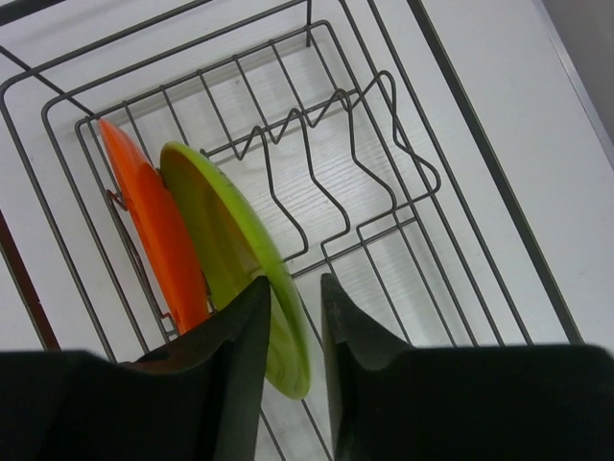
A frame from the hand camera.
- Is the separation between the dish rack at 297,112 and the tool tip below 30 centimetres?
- Yes.
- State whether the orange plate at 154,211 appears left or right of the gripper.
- Relative to the gripper, the orange plate at 154,211 is on the left.
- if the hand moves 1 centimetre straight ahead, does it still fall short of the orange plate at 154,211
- Yes.
